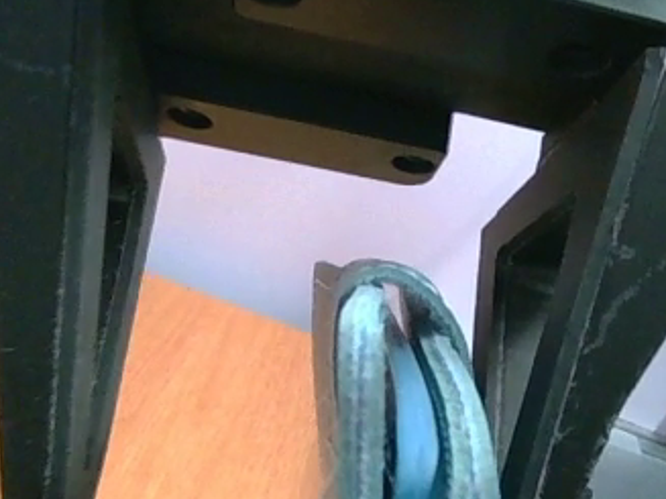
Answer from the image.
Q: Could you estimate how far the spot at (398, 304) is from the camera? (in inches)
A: Approximately 3.7in.
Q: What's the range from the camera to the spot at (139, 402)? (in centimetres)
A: It's roughly 54.7cm from the lens.
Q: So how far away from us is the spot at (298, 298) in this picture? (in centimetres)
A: Around 74.2cm.
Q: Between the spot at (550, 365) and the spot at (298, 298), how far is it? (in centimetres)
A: Around 64.9cm.
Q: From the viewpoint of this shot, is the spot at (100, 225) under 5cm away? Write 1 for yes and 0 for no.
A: 0
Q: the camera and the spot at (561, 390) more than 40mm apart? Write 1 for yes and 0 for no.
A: 1
